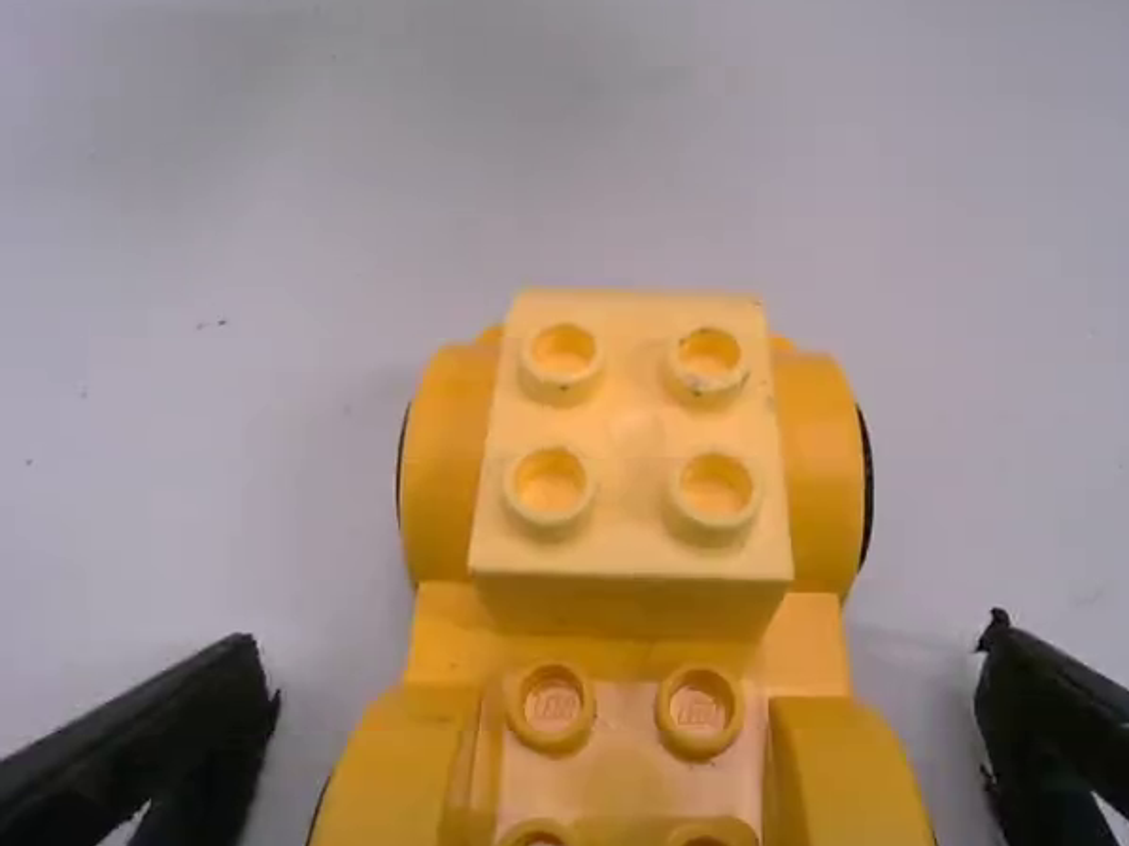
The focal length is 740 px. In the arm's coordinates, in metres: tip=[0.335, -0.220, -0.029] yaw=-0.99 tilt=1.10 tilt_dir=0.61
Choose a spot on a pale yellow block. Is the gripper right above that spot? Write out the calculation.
Pale yellow block: at (633, 493)
Going straight down, the gripper lands at: (624, 673)
Gap right in the image ≈ 0.002 m
Gap up in the image ≈ 0.011 m
Image right, in the arm's axes = (cos(yaw), sin(yaw)) = (cos(-0.99), sin(-0.99)) = (0.549, -0.836)
Image up, in the arm's axes = (-sin(yaw), cos(yaw)) = (0.836, 0.549)
Move = gap right × image right + gap up × image up = 0.002 × (0.549, -0.836) + 0.011 × (0.836, 0.549) = (0.010, 0.004) m
Goal = tip + move = (0.335, -0.220) + (0.010, 0.004) = (0.345, -0.216) m
Distance to move = √(0.010² + 0.004²) = 0.011 m
Lined up (within 0.02 m)? 0.011 < 0.02, so yes
